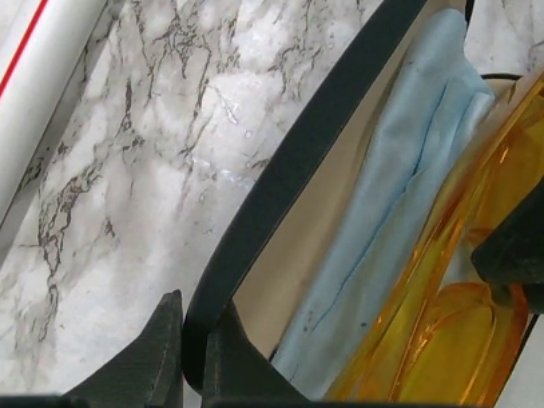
How far off is the surface at (159,173) from whoever took this picture? Spell it out.
Eight inches
How far off is the surface at (86,270) from whoever took this picture? Spell it out.
Seven inches
How far off is the surface at (2,155) from whoever took this picture? Spell it out.
Seven inches
How far off is the surface at (353,87) from whoever took this picture? Spell it out.
Five inches
